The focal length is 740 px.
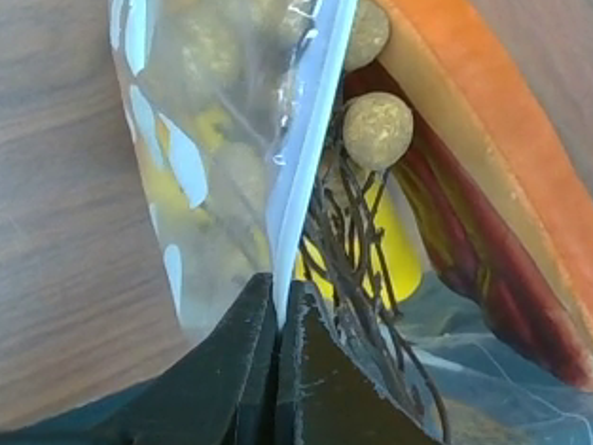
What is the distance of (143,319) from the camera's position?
0.368 meters

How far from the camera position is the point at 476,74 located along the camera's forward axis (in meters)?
0.204

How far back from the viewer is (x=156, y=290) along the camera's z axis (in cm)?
36.6

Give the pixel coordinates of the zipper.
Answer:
[324, 52]

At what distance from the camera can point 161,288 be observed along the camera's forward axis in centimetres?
36.7

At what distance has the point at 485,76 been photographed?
203mm

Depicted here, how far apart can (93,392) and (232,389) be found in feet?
0.976

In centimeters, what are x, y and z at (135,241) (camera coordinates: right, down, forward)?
(-7.7, 0.9, 35.9)

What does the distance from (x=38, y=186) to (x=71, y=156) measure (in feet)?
0.066

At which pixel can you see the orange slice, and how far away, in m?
[504, 186], 0.212 m

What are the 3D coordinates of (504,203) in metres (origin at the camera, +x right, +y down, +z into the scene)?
(0.061, -0.006, 0.215)

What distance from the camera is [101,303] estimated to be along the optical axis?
0.361 m

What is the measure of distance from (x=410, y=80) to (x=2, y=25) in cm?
19.9

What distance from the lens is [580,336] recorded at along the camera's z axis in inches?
8.35

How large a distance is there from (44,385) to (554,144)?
27.0 centimetres

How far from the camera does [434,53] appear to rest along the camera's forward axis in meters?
0.207
